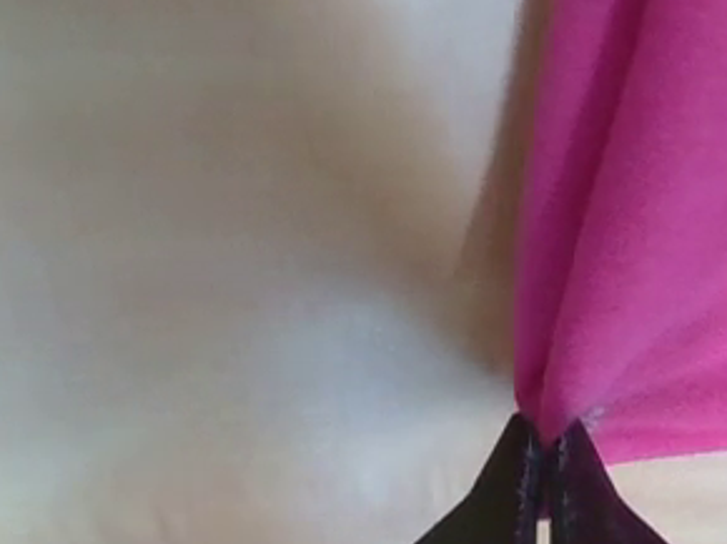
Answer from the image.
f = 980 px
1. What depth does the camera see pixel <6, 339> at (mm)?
127 millimetres.
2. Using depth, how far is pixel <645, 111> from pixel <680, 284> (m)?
0.030 metres.
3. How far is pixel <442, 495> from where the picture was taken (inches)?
6.6 inches.
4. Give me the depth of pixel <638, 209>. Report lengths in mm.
127 millimetres.
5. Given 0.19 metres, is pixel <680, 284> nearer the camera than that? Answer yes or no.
Yes.
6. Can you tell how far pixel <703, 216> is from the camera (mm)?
129 millimetres.
